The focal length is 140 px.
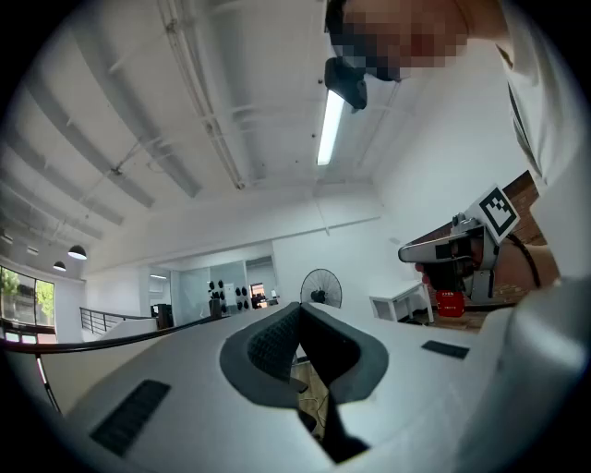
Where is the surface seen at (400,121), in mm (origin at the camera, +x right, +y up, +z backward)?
(1726, 1908, -1625)

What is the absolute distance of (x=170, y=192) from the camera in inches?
97.20

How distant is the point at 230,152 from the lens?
75.86 inches

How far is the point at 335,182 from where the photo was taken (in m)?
2.929

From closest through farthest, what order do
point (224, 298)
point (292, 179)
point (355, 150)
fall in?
point (355, 150), point (292, 179), point (224, 298)

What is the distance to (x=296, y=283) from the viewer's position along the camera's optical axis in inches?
90.32

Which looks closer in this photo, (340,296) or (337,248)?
(340,296)

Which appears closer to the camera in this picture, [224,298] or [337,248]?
[337,248]

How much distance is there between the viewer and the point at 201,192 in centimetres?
276.5

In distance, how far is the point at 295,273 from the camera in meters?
2.343

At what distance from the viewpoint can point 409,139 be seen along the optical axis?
1644 millimetres

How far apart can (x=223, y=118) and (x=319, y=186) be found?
2155mm

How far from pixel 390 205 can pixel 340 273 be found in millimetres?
1803

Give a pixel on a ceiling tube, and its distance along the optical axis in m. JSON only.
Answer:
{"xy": [330, 130], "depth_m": 1.465}

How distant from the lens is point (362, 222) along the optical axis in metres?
2.682

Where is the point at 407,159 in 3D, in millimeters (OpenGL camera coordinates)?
(1880, 1293, -1839)

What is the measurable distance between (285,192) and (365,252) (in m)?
1.977

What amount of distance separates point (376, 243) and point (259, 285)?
6486mm
